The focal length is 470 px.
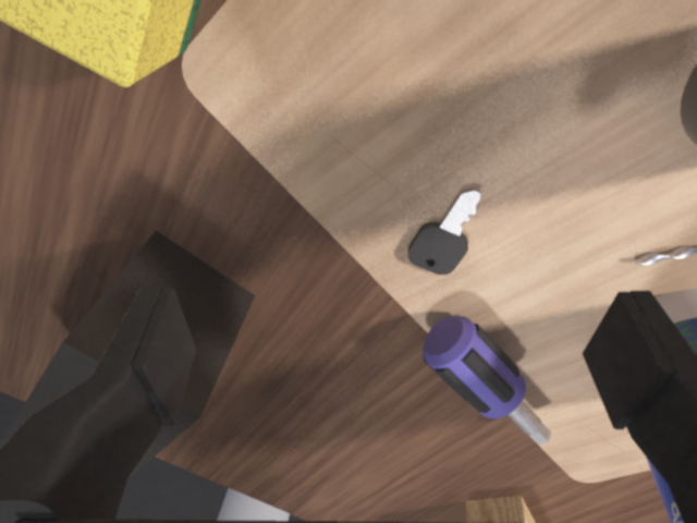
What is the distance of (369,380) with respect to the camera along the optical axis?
0.243m

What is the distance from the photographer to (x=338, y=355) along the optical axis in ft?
0.770

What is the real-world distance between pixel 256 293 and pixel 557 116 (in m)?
0.141

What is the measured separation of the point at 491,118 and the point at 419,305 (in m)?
0.086

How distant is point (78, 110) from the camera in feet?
0.569

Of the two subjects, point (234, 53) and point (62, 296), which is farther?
point (62, 296)

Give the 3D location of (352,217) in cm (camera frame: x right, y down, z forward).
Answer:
(0.1, -1.7, 18.4)

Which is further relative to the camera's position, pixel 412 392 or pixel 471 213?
pixel 412 392

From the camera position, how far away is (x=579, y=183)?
0.163m

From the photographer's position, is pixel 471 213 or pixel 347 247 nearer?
pixel 471 213

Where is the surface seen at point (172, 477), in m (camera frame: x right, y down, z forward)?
(-0.187, 0.230, 0.504)

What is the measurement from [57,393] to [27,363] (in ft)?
0.444

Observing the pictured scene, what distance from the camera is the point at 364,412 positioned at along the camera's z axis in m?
0.260

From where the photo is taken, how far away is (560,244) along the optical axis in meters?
0.179

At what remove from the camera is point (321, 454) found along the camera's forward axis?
0.959 feet

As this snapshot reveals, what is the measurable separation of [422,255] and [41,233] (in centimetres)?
16.9

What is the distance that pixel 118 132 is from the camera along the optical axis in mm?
177
